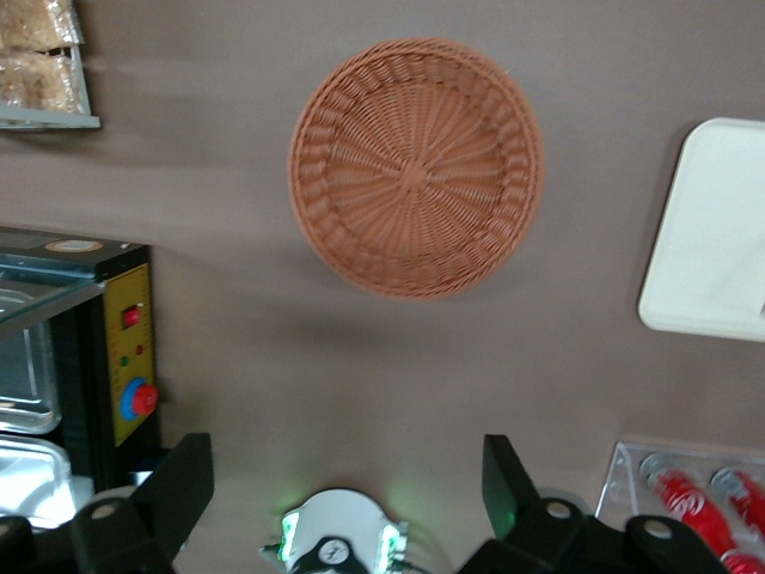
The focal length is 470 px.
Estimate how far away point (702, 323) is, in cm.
61.8
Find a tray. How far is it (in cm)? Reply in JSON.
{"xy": [718, 239], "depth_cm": 58.7}
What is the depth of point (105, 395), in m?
0.579
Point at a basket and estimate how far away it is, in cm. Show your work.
Position in the image: (416, 165)
Opposite edges: (415, 38), (415, 297)
Apparent size = 297 − 38 = 259 px
True size ≈ 28.9 cm
Distance = focal length × true size ÷ apparent size = 470 × 28.9 ÷ 259 = 52.4 cm
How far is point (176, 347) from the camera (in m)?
0.684
